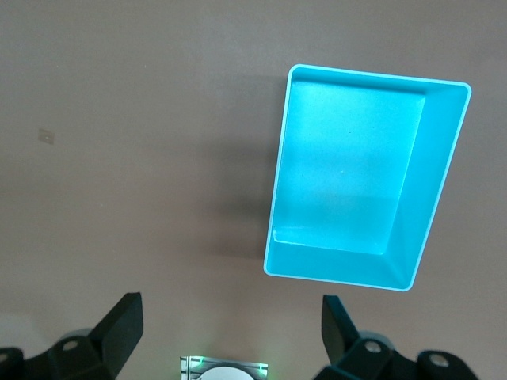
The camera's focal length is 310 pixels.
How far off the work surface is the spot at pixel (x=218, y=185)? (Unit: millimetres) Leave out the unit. 0
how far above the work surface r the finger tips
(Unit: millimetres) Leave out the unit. 396
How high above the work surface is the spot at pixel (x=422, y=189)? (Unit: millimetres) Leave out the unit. 61
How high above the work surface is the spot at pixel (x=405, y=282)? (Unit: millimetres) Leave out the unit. 91
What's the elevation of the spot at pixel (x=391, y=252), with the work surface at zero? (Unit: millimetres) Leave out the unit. 24
